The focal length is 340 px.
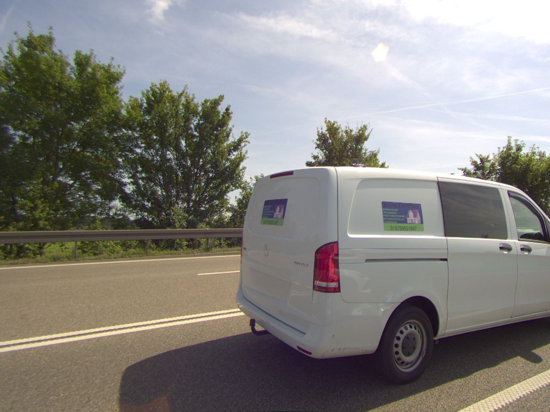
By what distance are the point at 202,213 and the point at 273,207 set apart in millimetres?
508

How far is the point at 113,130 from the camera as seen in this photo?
13.7 m

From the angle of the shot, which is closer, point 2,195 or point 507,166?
point 2,195

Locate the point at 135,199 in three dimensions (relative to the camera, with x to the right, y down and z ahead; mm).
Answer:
(-823, -36, 2035)

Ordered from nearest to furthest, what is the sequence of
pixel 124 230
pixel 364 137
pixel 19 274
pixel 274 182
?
pixel 124 230, pixel 274 182, pixel 19 274, pixel 364 137

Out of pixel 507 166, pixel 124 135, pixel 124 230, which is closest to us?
pixel 124 230

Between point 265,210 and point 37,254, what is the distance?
11.8 meters

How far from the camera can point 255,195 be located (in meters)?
2.36

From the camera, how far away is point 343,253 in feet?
8.46

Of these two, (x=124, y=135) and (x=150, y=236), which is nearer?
(x=150, y=236)

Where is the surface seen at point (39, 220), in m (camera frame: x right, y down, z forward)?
(-7.85, 0.48, 11.59)

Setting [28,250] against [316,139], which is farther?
[316,139]

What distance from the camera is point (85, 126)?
42.0 ft

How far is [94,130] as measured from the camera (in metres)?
13.1

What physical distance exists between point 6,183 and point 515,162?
31.3m

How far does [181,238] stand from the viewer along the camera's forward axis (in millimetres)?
2107

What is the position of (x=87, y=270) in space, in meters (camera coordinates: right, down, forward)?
(-4.14, 1.37, 7.66)

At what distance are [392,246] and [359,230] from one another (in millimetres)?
358

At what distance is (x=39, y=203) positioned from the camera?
11783 mm

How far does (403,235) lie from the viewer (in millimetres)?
2887

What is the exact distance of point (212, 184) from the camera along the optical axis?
2.26 meters

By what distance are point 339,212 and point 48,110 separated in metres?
12.5

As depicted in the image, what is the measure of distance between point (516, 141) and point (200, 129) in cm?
2544
